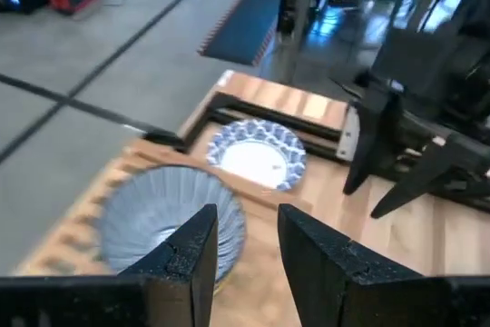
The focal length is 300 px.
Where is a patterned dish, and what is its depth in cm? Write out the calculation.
Location: (256, 149)
Endpoints: (216, 133), (304, 167)
Span in pixels = √((304 - 216)² + (167 - 133)²) = 94 px
Physical span ≈ 18.6 cm
Depth = focal length × physical span / span in pixels = 300 × 18.6 / 94 = 59.4 cm
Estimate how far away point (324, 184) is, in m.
0.578
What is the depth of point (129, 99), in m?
2.023
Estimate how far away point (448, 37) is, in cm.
17.8
